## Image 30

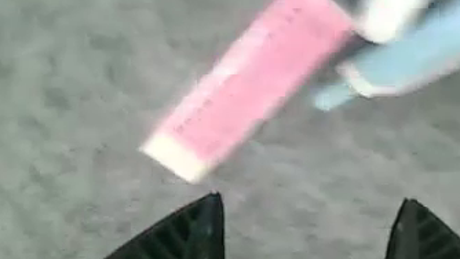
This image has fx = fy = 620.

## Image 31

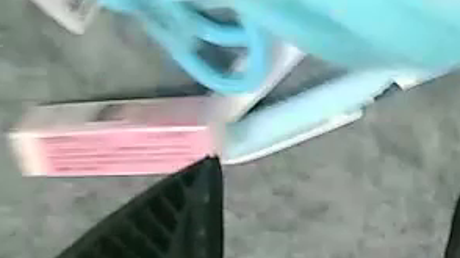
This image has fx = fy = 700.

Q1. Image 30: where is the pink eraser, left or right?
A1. right

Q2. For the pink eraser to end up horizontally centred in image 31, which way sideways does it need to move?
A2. right

